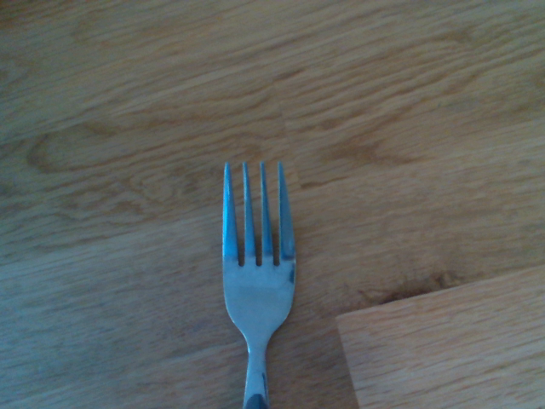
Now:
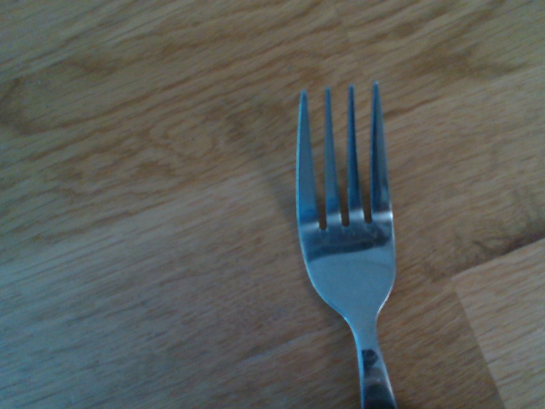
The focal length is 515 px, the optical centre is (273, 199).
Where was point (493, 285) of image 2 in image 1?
[369, 328]
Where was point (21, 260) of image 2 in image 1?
[24, 261]
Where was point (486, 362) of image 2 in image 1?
[354, 389]
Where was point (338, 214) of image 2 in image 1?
[254, 256]
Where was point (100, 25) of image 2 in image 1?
[110, 102]
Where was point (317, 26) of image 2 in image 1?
[263, 116]
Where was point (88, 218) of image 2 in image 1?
[75, 237]
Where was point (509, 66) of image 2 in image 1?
[407, 158]
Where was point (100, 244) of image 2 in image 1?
[80, 257]
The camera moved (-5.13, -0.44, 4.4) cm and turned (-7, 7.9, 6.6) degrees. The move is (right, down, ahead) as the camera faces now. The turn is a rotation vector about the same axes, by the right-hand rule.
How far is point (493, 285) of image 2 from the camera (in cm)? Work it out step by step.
Match in image 1: (369, 328)
Lens distortion: small
Corrected for the turn = (369, 328) rotated by (7, -7.9, -6.6) degrees = (306, 254)
Parallax in x = 306 - 493 = -187 px
Pixels from centre = 306 - 273 = 33 px
Depth = (focal length * move right - pixels from centre * move ahead) / parallax = (515 * (-5.13) - 33 * 4.4) / (-187) = (-2641.95 - 145.2) / (-187) = -2787.15 / (-187) = 14.9 cm
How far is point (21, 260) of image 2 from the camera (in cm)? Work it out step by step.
Match in image 1: (24, 261)
Lens distortion: small
Corrected for the turn = (24, 261) rotated by (7, -7.9, -6.6) degrees = (-61, 235)
Parallax in x = -61 - 21 = -82 px
Pixels from centre = -61 - 273 = -334 px
Depth = (focal length * move right - pixels from centre * move ahead) / parallax = (515 * (-5.13) - (-334) * 4.4) / (-82) = (-2641.95 - (-1469.6)) / (-82) = -1172.35 / (-82) = 14.3 cm
